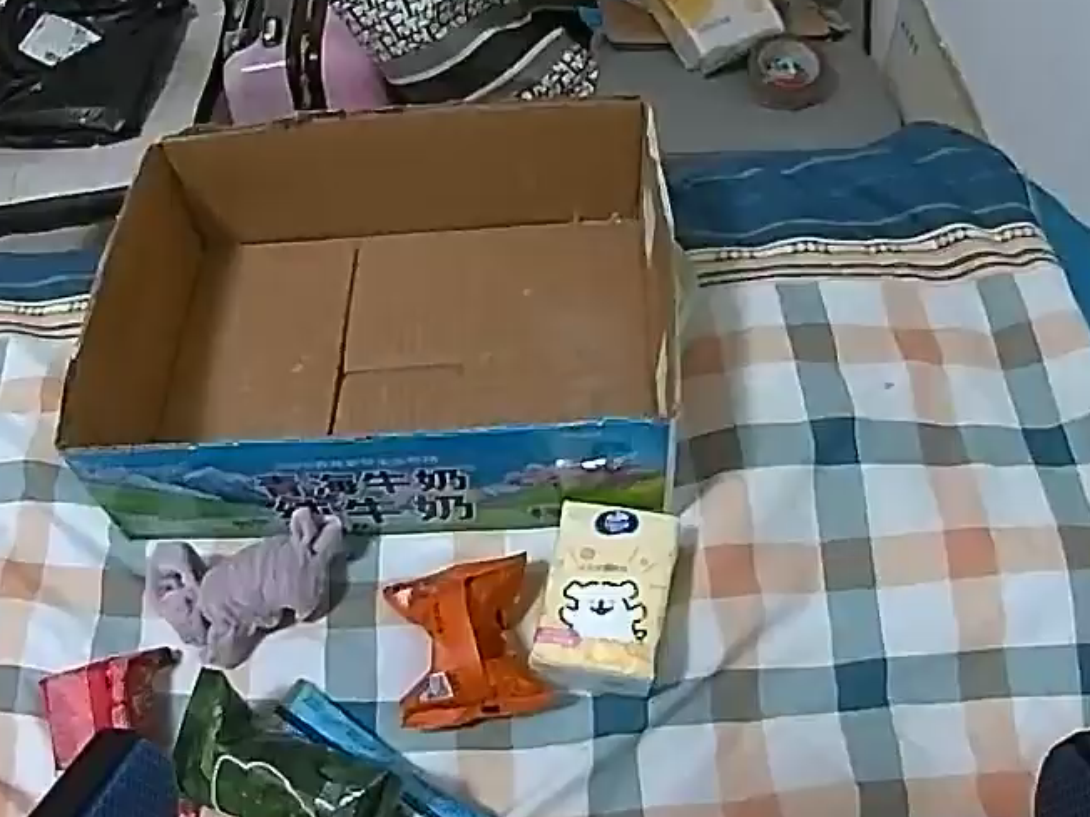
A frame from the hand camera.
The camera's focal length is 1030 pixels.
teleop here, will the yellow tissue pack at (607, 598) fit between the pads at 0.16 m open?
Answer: yes
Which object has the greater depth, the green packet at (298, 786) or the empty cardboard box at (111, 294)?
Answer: The farther one is the empty cardboard box.
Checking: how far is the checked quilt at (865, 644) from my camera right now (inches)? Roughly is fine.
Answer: Depth: 26 in.
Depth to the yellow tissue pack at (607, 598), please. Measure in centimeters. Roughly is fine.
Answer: Looks like 63 cm.
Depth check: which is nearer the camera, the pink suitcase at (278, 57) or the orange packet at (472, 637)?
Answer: Should be the orange packet.
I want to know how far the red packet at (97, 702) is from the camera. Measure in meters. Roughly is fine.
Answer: I'd estimate 0.60 m.
